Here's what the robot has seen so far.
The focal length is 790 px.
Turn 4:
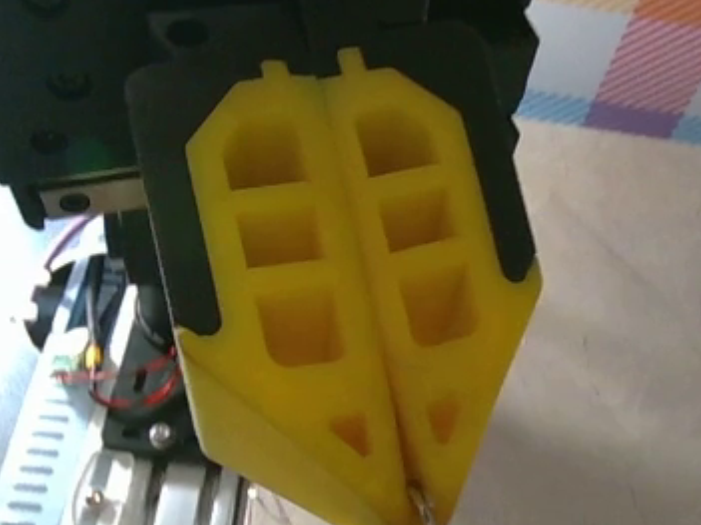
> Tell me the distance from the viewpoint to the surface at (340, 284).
The surface at (340, 284) appears at a camera distance of 103 millimeters.
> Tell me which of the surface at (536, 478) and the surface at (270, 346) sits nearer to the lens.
Of the surface at (536, 478) and the surface at (270, 346), the camera is closer to the surface at (270, 346).
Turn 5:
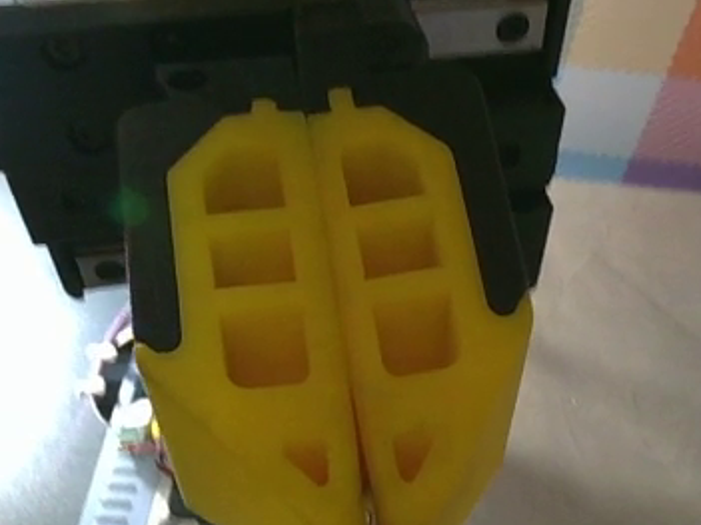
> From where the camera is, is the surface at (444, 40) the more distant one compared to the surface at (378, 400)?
Yes
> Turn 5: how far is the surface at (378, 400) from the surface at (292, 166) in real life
The distance of the surface at (292, 166) from the surface at (378, 400) is about 34 millimeters.
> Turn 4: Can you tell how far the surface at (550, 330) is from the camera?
The range from the camera to the surface at (550, 330) is 538 millimeters.
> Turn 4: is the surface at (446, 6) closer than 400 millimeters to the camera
Yes
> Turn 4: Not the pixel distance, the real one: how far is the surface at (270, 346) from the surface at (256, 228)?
The actual distance between the surface at (270, 346) and the surface at (256, 228) is close to 16 millimeters.
